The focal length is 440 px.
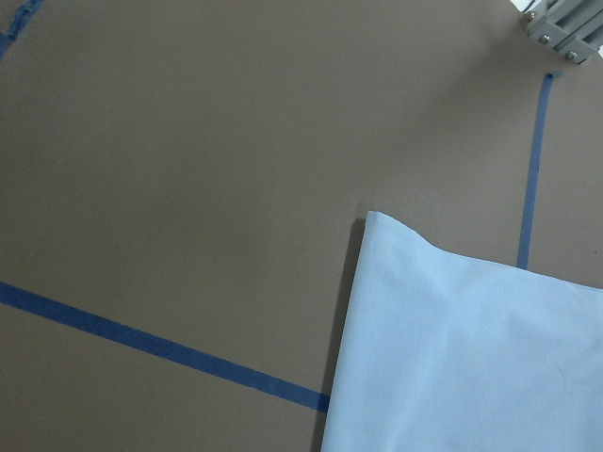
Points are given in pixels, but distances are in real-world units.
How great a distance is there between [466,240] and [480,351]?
82 millimetres

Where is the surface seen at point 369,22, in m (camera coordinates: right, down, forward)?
(0.057, -0.174, 0.368)

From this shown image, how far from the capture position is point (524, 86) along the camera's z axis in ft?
1.32

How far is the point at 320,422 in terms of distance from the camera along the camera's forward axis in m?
0.27

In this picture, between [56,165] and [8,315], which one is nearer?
[8,315]

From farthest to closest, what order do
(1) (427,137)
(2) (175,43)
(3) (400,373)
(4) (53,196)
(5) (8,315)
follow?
(1) (427,137), (2) (175,43), (3) (400,373), (4) (53,196), (5) (8,315)

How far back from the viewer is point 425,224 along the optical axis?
0.33m

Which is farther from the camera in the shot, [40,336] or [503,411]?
[503,411]

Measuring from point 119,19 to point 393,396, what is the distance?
31.3cm

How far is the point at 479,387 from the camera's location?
30.3 centimetres

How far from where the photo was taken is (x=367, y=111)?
1.123ft

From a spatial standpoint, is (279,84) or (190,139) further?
(279,84)

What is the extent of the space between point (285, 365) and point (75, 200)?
16.0 cm

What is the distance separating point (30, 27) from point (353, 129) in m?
0.23

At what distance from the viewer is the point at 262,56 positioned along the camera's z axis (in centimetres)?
32.7

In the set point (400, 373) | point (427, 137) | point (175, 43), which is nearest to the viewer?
point (400, 373)

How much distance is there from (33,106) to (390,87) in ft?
0.84

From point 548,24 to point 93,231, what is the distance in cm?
42.6

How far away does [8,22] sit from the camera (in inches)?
10.91

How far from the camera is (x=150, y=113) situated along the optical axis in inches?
11.37

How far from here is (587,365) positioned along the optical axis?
1.099 ft

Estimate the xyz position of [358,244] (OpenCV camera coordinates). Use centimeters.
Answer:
(4.0, 1.1, 30.9)

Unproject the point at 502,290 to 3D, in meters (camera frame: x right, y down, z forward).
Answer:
(0.152, 0.047, 0.332)
